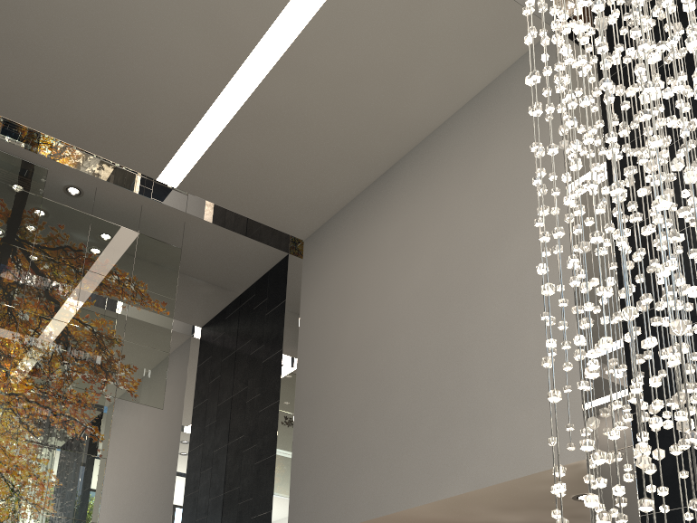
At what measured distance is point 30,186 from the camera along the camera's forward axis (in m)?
7.13

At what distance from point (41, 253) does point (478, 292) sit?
3.83 meters

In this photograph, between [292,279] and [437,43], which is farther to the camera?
[292,279]

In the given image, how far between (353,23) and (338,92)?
66 centimetres

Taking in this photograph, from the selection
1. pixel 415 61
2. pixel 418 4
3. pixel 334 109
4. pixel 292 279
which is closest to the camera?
pixel 418 4

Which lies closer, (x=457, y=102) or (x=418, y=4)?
(x=418, y=4)

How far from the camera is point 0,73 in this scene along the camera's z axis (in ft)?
21.0

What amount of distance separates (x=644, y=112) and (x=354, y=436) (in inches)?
161

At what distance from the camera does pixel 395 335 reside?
6282 mm

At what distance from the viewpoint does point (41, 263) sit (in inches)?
270

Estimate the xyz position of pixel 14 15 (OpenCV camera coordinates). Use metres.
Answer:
(-2.38, -1.70, 5.94)

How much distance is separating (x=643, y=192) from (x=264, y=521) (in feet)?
16.2

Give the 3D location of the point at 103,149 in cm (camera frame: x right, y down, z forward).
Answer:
(-214, -95, 711)

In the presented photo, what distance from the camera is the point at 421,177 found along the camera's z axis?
676 centimetres

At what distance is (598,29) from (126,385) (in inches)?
199

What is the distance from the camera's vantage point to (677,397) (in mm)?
2303

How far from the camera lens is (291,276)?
26.9 feet

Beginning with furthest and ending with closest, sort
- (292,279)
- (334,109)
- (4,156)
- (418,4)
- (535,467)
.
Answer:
1. (292,279)
2. (4,156)
3. (334,109)
4. (418,4)
5. (535,467)

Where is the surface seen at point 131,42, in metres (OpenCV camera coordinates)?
(-1.59, -1.56, 6.12)

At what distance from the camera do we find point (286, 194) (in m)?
7.60

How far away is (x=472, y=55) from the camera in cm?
620

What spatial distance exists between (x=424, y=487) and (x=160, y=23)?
378 centimetres

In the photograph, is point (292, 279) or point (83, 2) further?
point (292, 279)
